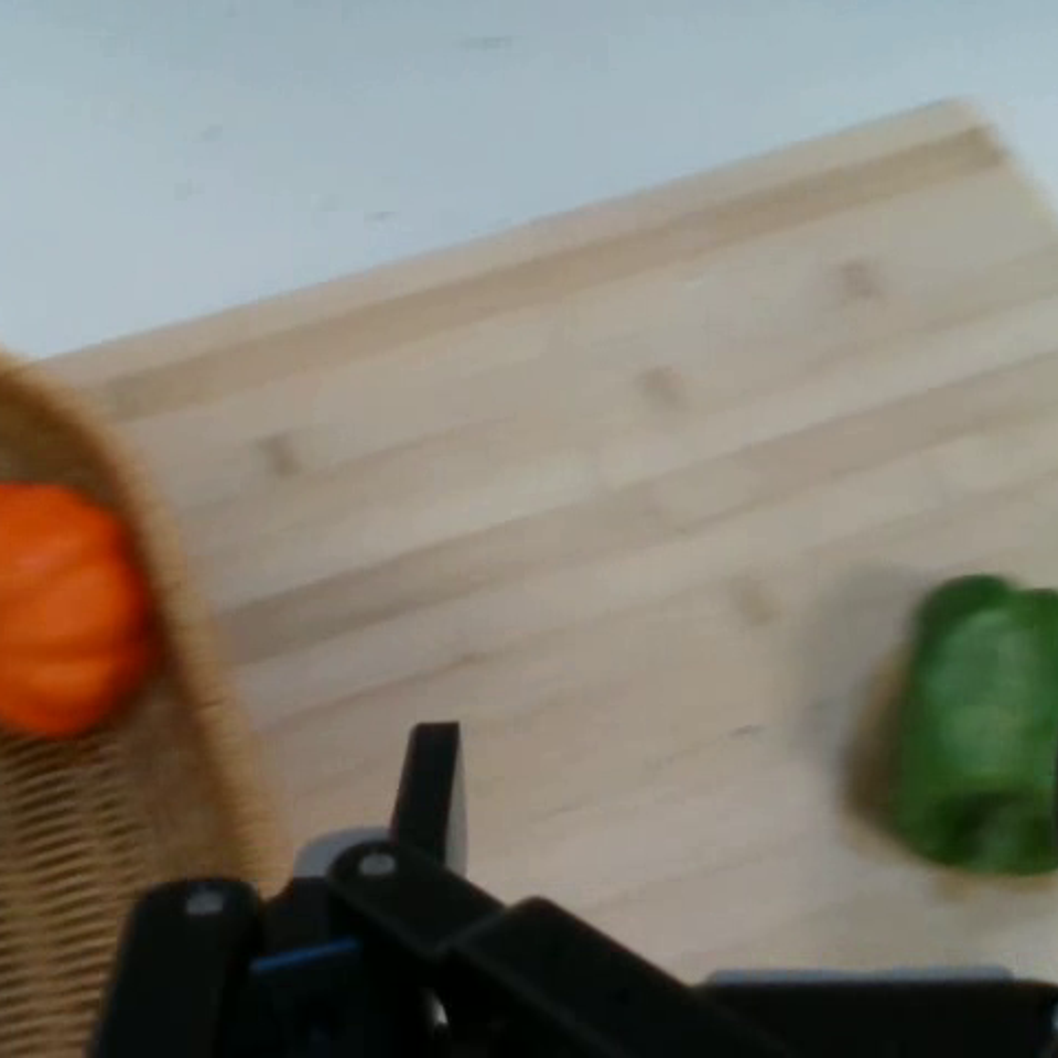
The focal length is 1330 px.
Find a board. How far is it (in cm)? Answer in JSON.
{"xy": [638, 488], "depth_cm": 50.6}
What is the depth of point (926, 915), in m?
0.420
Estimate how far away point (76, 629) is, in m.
0.405
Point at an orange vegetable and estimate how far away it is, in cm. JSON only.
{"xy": [27, 607], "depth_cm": 40.1}
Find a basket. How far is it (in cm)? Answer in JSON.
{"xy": [9, 884], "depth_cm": 43.3}
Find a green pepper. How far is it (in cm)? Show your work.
Position in the image: (995, 715)
Edge pixels: (961, 870), (1038, 589)
Span in the image = sqrt((1038 - 961)^2 + (870 - 589)^2) = 291 px
True span ≈ 9.0 cm
Depth = focal length * true span / span in the image = 1330 * 9.0 / 291 = 41.1 cm
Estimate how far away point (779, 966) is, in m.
0.417
